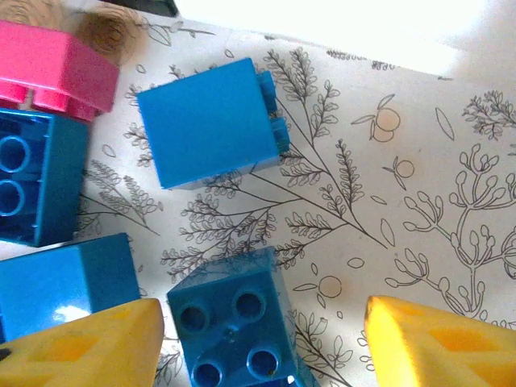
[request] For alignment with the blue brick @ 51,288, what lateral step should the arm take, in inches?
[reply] 3 inches left
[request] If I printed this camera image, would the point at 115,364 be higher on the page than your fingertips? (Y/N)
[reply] N
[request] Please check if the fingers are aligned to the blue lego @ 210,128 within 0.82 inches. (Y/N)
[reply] N
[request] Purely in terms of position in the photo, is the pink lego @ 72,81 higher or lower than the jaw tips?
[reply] higher
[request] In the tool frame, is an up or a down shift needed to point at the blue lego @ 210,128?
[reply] up
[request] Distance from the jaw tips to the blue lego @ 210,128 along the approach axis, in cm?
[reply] approximately 3 centimeters
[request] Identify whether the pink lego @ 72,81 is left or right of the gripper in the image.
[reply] left
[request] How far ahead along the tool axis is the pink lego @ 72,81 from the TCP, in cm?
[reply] approximately 4 centimeters
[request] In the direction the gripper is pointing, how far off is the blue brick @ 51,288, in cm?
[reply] approximately 1 centimeter
